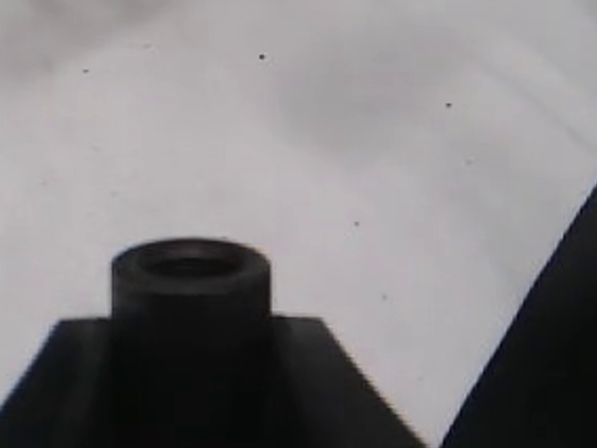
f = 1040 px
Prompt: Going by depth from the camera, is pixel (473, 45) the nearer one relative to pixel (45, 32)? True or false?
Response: false

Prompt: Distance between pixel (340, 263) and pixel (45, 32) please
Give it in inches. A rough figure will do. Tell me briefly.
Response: Straight-line distance, pixel (340, 263) to pixel (45, 32): 5 inches.

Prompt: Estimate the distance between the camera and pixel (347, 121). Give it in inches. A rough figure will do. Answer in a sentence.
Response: Pixel (347, 121) appears at a camera distance of 15 inches.

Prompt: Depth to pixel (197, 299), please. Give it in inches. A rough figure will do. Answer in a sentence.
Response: Seen from the camera, pixel (197, 299) lies at a depth of 4 inches.

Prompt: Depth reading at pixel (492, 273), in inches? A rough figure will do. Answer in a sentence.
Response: The distance between the camera and pixel (492, 273) comes out to 15 inches.

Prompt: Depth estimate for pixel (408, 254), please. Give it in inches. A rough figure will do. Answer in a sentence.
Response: The distance between the camera and pixel (408, 254) comes out to 14 inches.

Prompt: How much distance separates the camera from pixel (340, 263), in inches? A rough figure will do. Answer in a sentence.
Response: The camera sees pixel (340, 263) at a depth of 13 inches.

